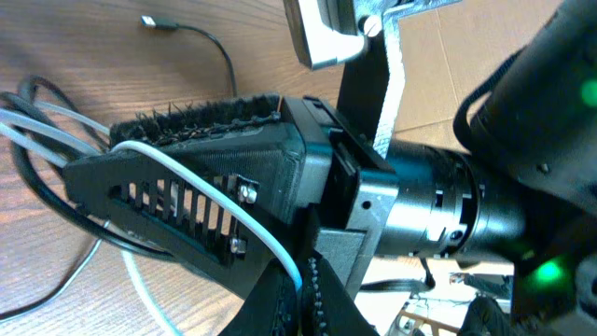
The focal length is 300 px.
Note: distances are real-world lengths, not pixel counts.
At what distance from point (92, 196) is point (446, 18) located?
786mm

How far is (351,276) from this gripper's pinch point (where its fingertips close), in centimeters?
1.8

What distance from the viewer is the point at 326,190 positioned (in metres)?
0.100

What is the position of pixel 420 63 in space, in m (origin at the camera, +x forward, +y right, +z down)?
(0.739, 0.293, -0.256)

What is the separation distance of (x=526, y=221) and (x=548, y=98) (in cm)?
5.8

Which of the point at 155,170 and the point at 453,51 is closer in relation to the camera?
the point at 155,170

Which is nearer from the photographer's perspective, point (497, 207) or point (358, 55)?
point (358, 55)

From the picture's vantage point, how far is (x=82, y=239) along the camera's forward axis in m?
0.280

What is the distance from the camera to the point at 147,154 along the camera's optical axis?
92 millimetres

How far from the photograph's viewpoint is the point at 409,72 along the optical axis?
76.2 centimetres

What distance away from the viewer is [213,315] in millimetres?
363

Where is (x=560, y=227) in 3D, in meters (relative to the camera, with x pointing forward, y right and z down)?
(0.127, 0.110, 0.025)

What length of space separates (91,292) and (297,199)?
28.7cm

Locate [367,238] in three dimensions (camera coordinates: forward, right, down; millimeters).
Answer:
(94, 21, 22)

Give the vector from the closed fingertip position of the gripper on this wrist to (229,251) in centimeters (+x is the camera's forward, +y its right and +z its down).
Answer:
(0.9, -2.4, -0.5)

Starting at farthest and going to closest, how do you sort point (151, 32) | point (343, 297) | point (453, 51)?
point (453, 51) > point (151, 32) > point (343, 297)

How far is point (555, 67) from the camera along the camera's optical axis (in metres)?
0.098

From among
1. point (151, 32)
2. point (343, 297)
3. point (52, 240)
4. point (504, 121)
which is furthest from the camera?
point (151, 32)

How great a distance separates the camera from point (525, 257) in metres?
0.137

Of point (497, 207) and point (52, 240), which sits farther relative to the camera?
point (52, 240)

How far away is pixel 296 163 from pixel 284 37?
0.515 meters

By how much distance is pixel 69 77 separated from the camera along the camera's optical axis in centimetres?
29.1

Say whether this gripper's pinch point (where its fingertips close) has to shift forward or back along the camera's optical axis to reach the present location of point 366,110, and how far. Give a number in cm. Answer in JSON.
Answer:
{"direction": "forward", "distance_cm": 2.2}

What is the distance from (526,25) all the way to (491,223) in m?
0.672

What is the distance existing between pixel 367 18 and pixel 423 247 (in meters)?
0.091

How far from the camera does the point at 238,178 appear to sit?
9.3 cm

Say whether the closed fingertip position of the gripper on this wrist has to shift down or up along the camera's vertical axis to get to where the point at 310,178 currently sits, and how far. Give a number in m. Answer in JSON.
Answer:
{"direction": "up", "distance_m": 0.031}
